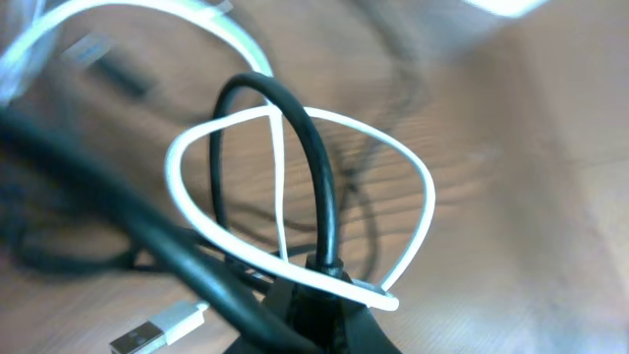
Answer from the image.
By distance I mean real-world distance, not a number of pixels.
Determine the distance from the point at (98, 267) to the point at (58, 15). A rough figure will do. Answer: 0.14 meters
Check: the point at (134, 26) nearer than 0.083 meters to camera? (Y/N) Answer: N
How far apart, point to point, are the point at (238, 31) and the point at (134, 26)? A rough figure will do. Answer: 0.08 meters
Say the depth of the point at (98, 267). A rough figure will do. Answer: 0.15 meters
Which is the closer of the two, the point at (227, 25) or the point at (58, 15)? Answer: the point at (58, 15)
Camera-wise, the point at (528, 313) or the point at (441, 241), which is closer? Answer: the point at (441, 241)
